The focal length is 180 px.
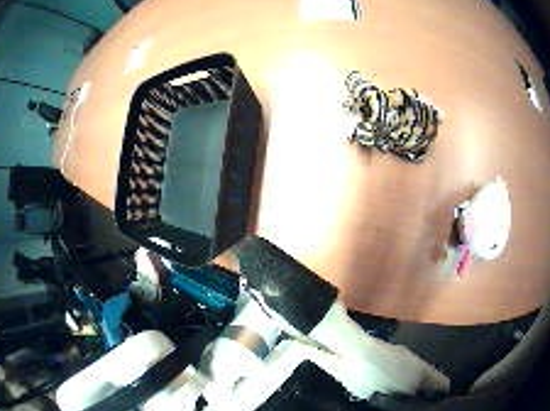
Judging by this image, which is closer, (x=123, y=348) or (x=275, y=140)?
(x=123, y=348)

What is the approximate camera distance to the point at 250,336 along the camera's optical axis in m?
0.270

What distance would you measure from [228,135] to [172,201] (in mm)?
301

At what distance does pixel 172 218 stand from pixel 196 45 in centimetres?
55.8

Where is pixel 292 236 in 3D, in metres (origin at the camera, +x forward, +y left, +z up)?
(0.363, -0.035, -0.060)

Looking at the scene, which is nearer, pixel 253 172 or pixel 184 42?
pixel 253 172

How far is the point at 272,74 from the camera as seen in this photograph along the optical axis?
14.30 inches

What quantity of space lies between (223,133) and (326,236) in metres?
0.311

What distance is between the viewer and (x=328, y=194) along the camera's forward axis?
34.2cm

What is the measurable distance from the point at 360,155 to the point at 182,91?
0.418m

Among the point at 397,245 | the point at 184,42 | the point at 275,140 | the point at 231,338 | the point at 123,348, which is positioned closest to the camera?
the point at 123,348

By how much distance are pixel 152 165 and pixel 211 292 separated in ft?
1.272

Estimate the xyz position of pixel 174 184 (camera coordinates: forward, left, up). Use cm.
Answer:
(43.5, 26.3, 5.5)

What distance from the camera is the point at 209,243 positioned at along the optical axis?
1.228 ft

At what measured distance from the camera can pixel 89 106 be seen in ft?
2.216

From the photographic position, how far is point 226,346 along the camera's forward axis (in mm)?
238

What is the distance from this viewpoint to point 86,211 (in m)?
2.189

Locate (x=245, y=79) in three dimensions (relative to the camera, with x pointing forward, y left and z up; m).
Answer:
(0.267, 0.041, 0.212)

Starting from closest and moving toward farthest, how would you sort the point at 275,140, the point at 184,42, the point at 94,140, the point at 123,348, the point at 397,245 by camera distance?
1. the point at 123,348
2. the point at 397,245
3. the point at 275,140
4. the point at 184,42
5. the point at 94,140

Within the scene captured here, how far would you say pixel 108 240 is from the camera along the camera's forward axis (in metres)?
1.946

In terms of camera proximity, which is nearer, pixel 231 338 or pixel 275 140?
pixel 231 338

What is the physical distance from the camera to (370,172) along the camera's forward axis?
0.320m

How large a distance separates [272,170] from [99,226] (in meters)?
3.225
